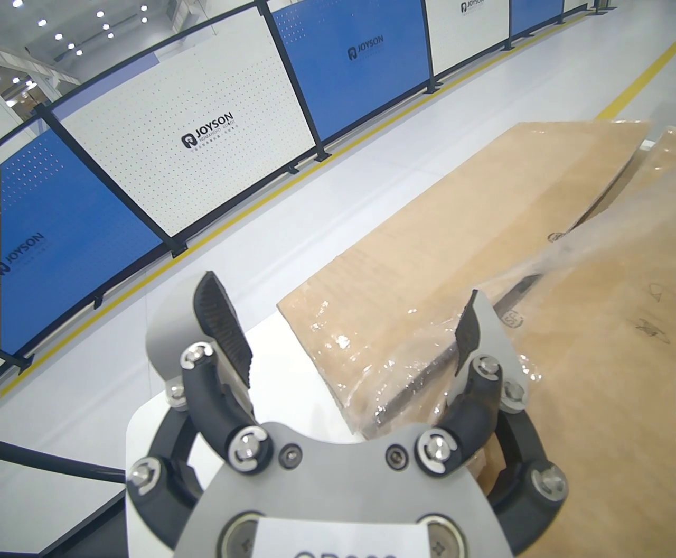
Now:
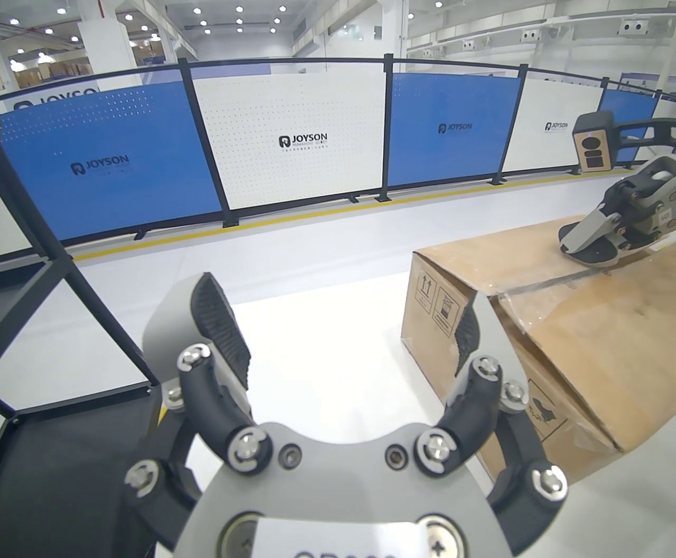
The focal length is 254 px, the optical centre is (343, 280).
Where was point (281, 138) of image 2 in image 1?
[184, 139]
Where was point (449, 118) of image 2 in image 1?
[355, 38]
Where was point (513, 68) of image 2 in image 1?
out of view
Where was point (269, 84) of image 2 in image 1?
[140, 85]
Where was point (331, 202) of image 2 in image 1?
[271, 182]
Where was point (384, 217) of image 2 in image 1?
[331, 176]
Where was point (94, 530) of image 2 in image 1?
out of view
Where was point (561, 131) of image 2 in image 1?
[479, 8]
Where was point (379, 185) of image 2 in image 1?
[312, 143]
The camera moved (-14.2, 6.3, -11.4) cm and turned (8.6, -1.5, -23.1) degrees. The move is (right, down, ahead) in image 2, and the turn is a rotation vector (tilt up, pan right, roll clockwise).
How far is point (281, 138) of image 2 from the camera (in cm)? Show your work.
In image 1: (184, 139)
Lens distortion: too large to triangulate
Depth ≈ 200.6 cm
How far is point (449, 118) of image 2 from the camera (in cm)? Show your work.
In image 1: (355, 38)
Lens distortion: too large to triangulate
Depth ≈ 233.2 cm
